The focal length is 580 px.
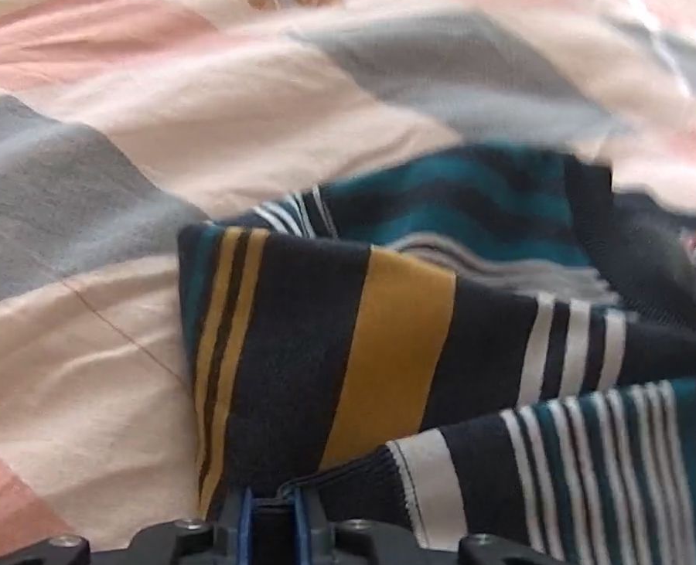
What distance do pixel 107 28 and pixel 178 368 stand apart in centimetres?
21.6

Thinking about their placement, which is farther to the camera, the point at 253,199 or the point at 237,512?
the point at 253,199

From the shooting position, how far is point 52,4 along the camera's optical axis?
0.299m

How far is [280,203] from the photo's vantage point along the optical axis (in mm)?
230

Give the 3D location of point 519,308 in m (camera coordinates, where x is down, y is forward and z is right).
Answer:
(0.007, 0.191, 0.059)

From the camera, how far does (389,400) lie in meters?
0.170

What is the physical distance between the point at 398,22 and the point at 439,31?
2.5 centimetres

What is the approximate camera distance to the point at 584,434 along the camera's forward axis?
0.557ft

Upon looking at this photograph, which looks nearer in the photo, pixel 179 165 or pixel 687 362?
pixel 687 362

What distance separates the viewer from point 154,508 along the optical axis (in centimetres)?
15.8

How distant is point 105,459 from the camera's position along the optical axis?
0.161 metres

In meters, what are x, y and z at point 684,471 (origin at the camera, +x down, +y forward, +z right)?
(0.060, 0.168, 0.120)

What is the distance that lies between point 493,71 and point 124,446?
28.6 cm

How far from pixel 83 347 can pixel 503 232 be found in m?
0.162

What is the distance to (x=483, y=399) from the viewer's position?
0.177 meters

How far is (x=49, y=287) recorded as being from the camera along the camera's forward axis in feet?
0.600

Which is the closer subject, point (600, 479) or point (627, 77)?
point (600, 479)
